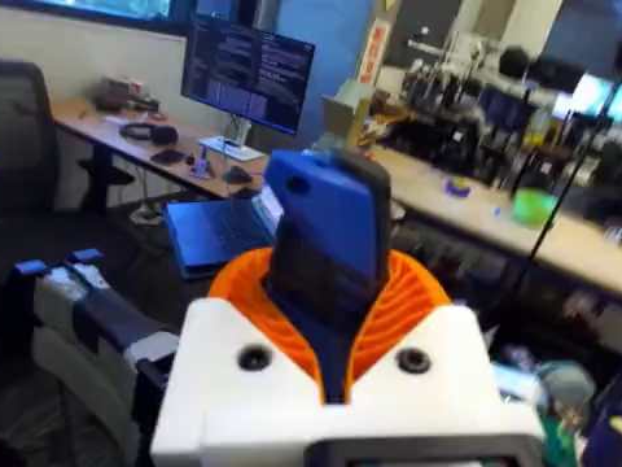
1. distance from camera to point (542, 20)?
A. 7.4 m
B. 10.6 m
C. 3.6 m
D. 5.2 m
D. 5.2 m
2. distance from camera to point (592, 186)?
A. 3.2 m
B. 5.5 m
B. 5.5 m
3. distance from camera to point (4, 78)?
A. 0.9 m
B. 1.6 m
B. 1.6 m
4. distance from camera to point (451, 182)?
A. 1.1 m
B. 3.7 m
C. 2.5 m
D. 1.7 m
C. 2.5 m
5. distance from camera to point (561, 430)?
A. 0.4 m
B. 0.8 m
B. 0.8 m
